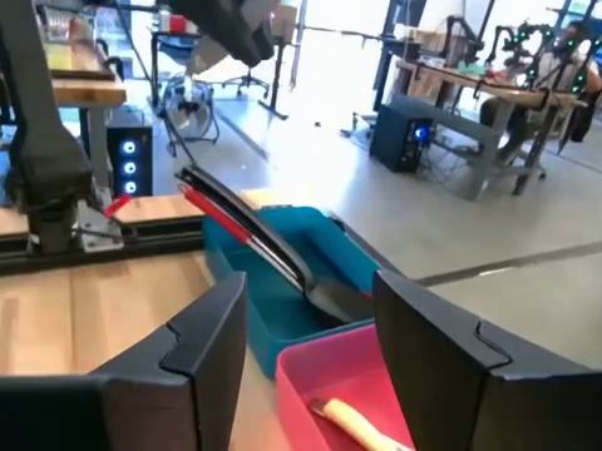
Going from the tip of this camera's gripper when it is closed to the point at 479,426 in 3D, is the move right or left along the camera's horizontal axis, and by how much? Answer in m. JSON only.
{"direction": "right", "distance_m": 0.023}

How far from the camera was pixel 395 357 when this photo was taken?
3.71 inches

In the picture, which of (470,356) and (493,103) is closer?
(470,356)

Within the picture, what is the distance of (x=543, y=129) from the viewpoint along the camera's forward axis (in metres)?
3.301

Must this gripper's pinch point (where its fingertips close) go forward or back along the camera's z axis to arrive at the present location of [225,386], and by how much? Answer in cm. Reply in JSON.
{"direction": "back", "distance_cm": 3.2}

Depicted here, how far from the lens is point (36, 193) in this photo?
456mm

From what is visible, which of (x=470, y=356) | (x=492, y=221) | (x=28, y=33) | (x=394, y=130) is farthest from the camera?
(x=394, y=130)

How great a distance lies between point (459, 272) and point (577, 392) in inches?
95.87

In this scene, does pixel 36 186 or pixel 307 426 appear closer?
pixel 307 426

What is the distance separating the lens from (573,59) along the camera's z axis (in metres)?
3.147

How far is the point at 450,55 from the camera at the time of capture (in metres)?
3.649

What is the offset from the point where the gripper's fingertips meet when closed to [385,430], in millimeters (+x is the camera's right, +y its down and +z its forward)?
(76, 177, 282)

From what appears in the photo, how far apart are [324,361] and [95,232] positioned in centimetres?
35.5

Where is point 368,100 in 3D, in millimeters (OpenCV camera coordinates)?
(793, -1487, 4890)

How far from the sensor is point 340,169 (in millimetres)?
3458

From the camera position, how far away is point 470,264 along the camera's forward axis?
7.884 ft

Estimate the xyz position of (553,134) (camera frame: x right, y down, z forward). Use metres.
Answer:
(2.164, -0.781, 3.583)

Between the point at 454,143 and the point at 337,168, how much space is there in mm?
1114

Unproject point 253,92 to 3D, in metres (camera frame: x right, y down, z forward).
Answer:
(-0.588, -1.659, 5.023)

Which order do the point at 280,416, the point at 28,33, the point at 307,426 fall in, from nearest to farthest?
the point at 307,426
the point at 280,416
the point at 28,33

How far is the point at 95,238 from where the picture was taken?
53.9cm

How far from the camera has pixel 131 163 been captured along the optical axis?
2172 mm

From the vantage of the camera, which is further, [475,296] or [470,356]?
[475,296]

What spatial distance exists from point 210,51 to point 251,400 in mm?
316

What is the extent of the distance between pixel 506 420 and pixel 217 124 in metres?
4.163

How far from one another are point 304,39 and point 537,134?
2797 mm

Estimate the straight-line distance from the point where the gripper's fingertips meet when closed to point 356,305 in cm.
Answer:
40.0
